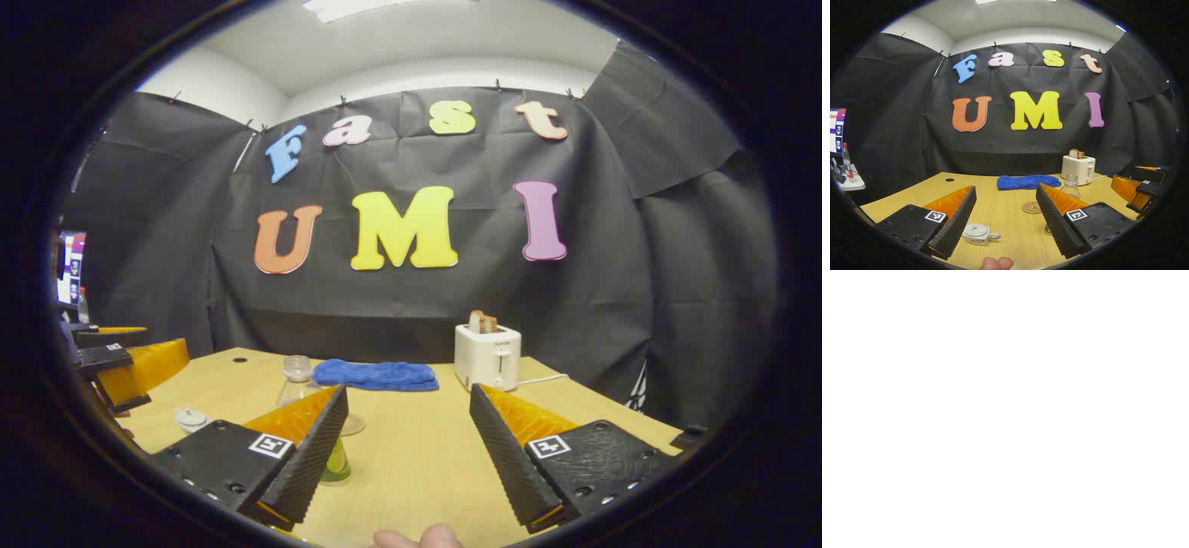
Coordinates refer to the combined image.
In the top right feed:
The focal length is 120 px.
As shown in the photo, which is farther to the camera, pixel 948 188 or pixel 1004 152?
pixel 1004 152

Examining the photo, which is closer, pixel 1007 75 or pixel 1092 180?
pixel 1092 180

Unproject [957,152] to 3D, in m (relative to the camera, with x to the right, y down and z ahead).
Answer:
(-0.359, 0.140, 0.771)

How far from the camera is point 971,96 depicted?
32.60 inches

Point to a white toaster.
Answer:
[1078,169]

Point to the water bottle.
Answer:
[1070, 186]

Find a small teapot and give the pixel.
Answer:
(978, 233)

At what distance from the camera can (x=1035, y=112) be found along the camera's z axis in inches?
29.66

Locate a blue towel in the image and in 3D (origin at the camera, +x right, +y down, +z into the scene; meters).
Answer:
(1027, 182), at (0.093, 0.276, 0.562)

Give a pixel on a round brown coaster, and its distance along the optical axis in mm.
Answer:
(1031,207), 352 mm

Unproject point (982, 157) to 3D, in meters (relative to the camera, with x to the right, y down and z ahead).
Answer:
(-0.180, 0.166, 0.757)

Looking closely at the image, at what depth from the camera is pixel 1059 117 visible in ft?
2.396

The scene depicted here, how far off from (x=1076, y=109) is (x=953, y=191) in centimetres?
92.1

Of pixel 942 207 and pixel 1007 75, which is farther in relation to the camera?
pixel 1007 75

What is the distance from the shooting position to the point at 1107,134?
0.671 meters

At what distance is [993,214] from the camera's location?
315 mm

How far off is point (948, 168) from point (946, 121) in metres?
0.405

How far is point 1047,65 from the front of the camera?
2.537ft

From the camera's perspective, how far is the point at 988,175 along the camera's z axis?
2.467ft

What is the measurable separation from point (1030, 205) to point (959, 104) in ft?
2.800

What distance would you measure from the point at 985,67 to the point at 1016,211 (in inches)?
43.36

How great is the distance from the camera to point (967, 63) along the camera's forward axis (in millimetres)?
877
